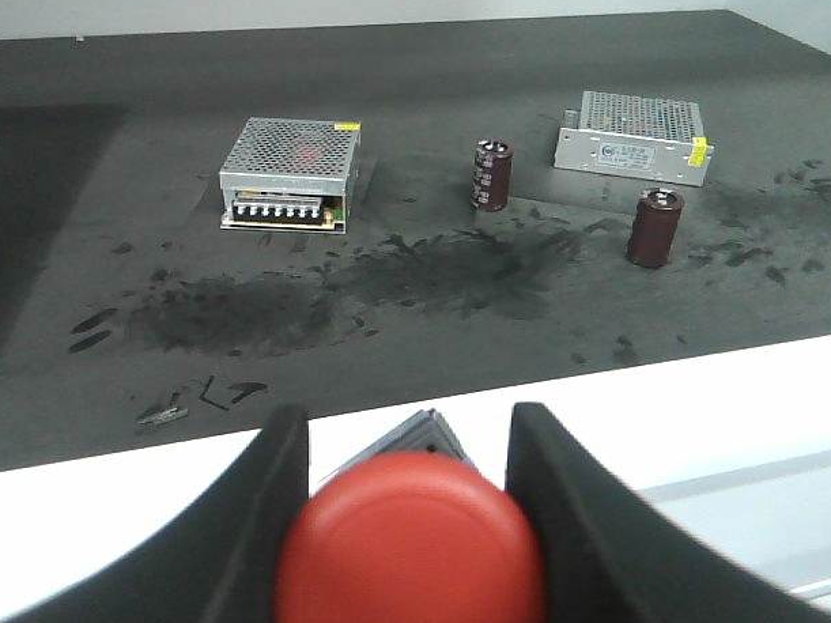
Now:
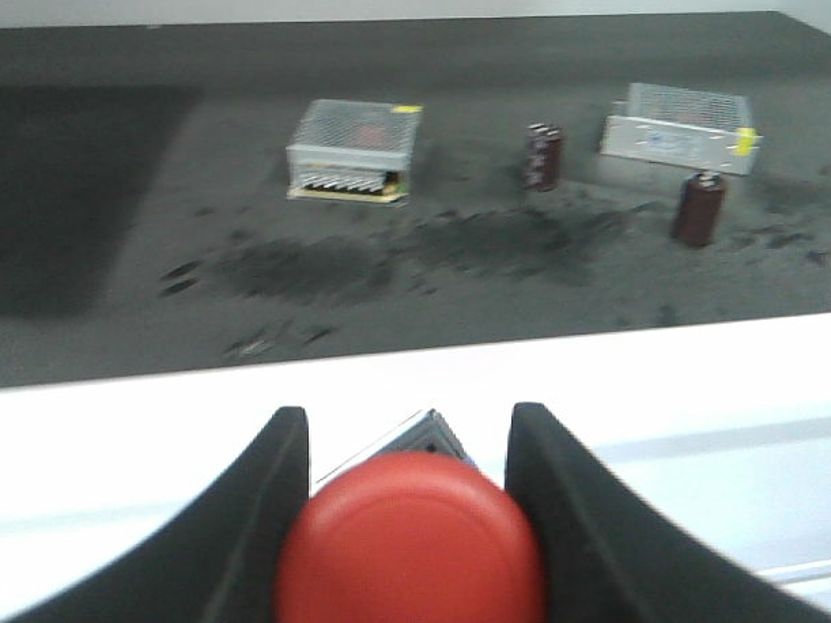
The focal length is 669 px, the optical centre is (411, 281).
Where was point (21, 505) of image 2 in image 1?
out of view
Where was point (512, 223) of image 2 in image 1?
[460, 249]
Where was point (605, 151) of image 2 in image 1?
[557, 165]
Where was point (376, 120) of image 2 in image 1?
[313, 139]
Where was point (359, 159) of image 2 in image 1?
[296, 184]
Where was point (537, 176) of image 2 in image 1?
[485, 196]
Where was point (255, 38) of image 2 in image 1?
[187, 49]
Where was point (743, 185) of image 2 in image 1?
[698, 197]
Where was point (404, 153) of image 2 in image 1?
[343, 175]
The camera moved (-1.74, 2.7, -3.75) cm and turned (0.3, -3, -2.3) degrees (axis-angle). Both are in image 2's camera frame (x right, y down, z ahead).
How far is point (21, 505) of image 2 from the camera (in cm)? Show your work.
In image 1: out of view, so can't triangulate
Depth ≈ 32.5 cm
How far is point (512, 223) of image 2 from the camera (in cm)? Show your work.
In image 1: (460, 249)
Lens distortion: small
With the camera's turn undone = (460, 249) rotated by (-0.3, 3, 2.3) degrees = (497, 255)
Parallax in y = 255 - 223 = 32 px
Pixels from centre = 255 - 281 = -26 px
Depth = (focal length · move down - pixels from centre · move ahead) / parallax = (669 · 2.7 - (-26) · (-3.75)) / 32 = (1806.3 - 97.5) / 32 = 1708.8 / 32 = 53.4 cm
